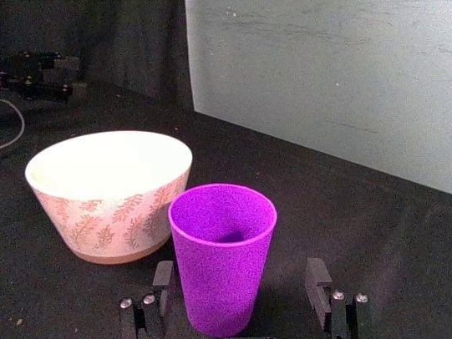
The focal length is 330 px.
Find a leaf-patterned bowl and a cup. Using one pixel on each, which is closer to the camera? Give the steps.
Leaf-patterned bowl: at (105, 186), depth: about 33.1 cm
Cup: at (222, 223), depth: about 23.6 cm
Compare the depths: 23.6 < 33.1
Closer: cup
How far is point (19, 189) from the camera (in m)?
0.373
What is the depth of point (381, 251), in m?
0.293
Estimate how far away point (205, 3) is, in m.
0.956
